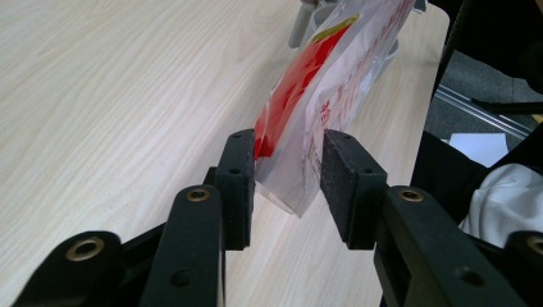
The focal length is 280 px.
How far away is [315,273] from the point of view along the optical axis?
0.251 m

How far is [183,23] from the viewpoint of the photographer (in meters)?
0.360

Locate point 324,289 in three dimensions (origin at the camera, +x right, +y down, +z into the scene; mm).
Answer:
(47, 121, 246)

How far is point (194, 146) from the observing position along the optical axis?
0.286m

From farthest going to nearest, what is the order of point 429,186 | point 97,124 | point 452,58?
point 452,58 > point 429,186 > point 97,124

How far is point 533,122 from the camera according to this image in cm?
128.4

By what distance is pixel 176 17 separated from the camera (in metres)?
0.363

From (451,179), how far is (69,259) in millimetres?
463

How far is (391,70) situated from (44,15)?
1.447 feet

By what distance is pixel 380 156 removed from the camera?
1.040 ft

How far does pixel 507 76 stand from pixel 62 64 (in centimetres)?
183.7

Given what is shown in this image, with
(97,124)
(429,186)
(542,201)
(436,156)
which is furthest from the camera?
(436,156)

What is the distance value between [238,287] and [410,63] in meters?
0.368

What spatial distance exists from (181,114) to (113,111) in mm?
68

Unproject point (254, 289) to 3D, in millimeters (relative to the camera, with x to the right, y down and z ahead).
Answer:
(-15, 116, 237)

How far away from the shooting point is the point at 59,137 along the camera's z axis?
0.875 ft

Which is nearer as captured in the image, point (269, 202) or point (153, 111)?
point (269, 202)

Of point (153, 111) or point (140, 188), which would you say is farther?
point (153, 111)

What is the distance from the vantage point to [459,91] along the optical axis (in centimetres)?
130.0

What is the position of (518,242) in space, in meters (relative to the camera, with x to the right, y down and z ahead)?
(0.057, 0.020, 0.063)

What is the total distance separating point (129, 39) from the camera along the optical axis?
1.095 ft

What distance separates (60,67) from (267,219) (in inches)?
10.93

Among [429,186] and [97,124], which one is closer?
[97,124]
